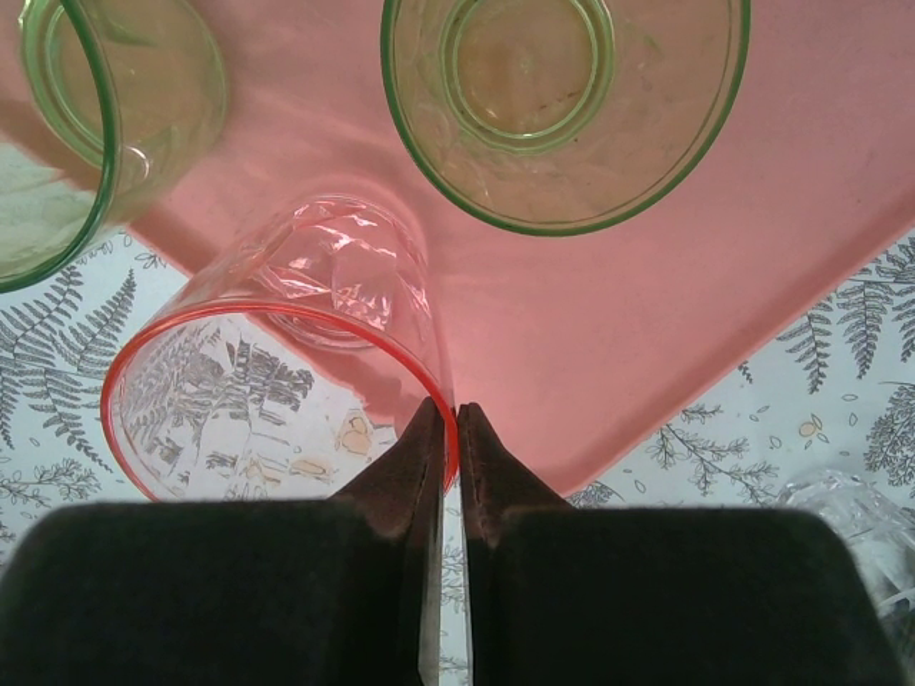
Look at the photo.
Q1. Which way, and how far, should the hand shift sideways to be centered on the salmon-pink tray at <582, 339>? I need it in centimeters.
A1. right by 5.0

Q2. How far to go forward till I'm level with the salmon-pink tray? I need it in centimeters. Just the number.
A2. 6.4

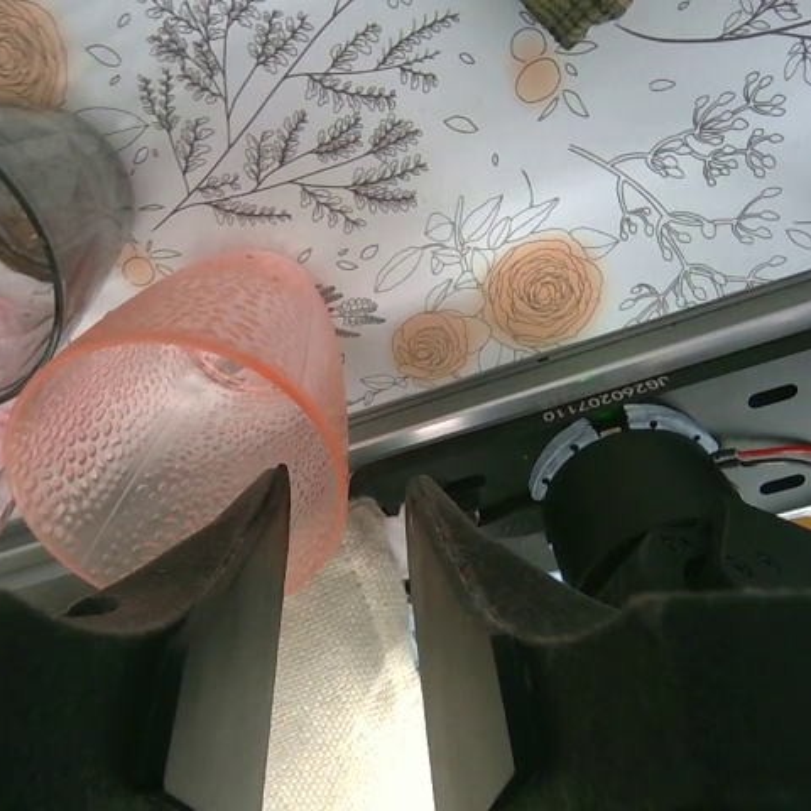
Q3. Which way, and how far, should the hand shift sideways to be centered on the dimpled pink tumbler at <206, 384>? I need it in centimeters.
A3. left by 4.7

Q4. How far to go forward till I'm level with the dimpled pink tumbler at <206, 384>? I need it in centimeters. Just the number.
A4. 6.4

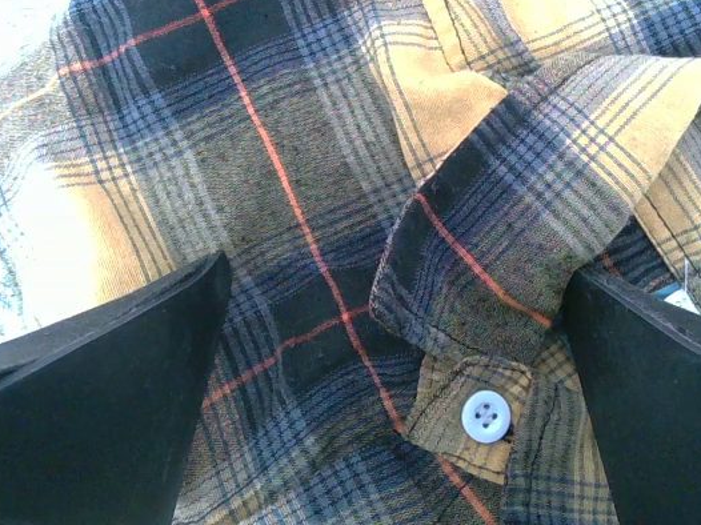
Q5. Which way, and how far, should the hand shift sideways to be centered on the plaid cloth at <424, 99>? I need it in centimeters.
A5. right by 0.9

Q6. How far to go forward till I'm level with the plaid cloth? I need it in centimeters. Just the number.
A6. 3.3

